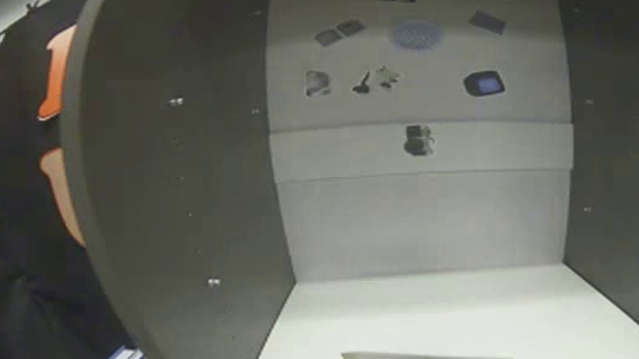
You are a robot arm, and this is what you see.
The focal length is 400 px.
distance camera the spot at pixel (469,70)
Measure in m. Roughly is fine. Approximately 0.45 m.
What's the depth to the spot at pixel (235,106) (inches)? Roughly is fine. Approximately 16 in.
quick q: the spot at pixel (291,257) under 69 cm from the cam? Yes.
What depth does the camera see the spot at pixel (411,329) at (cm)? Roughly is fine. Approximately 36 cm.
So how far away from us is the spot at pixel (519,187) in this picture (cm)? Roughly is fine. Approximately 46 cm.
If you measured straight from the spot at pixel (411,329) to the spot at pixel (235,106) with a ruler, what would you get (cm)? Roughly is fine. Approximately 31 cm.
